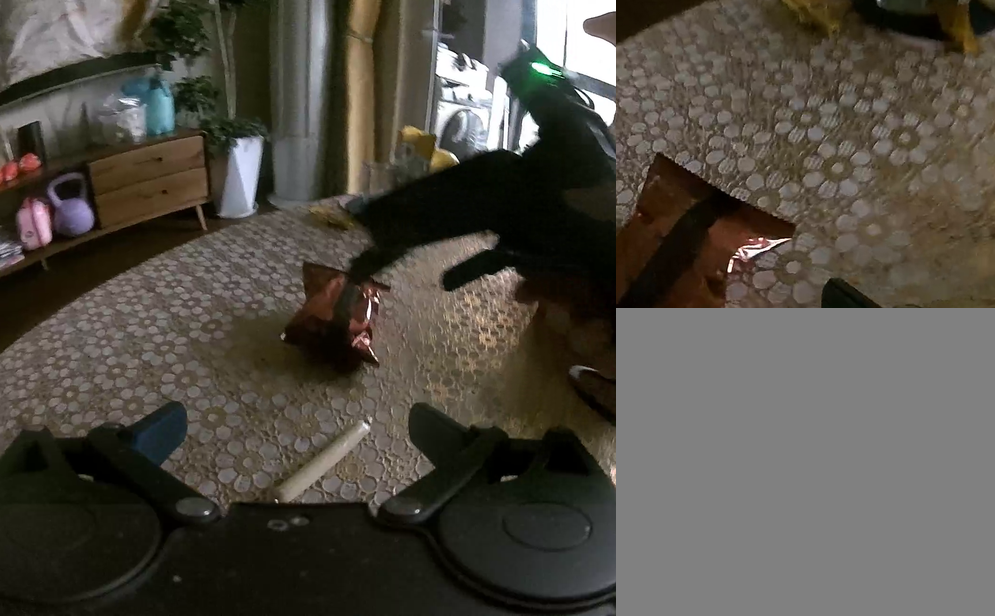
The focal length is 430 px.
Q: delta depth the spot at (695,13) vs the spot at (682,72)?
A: 2.0 in.
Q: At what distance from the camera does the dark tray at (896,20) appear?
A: 13.1 in.
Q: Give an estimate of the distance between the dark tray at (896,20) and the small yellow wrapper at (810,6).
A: 2.8 in.
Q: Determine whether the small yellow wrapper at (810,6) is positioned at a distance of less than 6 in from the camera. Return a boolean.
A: False
